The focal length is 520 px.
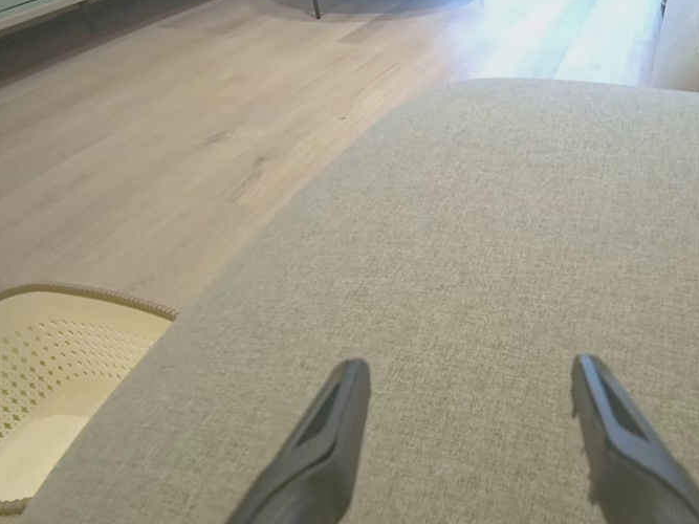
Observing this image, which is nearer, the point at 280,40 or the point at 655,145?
the point at 655,145

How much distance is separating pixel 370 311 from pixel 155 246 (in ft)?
2.537

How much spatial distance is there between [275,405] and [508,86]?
0.330 meters

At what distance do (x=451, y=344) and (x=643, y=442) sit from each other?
0.442 feet

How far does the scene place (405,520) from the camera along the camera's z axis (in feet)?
0.517

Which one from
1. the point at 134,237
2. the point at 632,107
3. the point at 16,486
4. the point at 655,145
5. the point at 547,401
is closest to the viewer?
the point at 547,401

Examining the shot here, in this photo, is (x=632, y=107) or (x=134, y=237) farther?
(x=134, y=237)

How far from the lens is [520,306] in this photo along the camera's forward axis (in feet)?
0.682

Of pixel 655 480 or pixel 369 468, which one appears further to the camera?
pixel 369 468

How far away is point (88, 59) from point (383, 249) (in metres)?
1.745

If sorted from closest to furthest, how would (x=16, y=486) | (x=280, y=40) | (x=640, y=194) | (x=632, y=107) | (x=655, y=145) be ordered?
(x=640, y=194)
(x=655, y=145)
(x=632, y=107)
(x=16, y=486)
(x=280, y=40)

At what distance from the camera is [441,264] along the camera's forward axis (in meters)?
0.240

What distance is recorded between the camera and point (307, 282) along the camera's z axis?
256 mm

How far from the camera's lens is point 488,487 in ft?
0.514

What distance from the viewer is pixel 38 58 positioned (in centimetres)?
177.2

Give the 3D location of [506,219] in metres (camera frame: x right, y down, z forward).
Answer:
(0.080, -0.022, 0.256)

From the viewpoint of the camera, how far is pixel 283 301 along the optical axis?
9.82 inches

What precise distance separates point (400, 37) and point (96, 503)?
156.3 cm

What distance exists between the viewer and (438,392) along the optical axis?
7.34 inches

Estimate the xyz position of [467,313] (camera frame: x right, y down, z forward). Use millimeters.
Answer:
(49, 22, 211)

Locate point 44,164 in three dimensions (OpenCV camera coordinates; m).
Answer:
(-0.617, -0.200, 1.208)

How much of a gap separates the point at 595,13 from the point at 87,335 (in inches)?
65.15

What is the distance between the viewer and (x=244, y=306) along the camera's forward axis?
0.257m
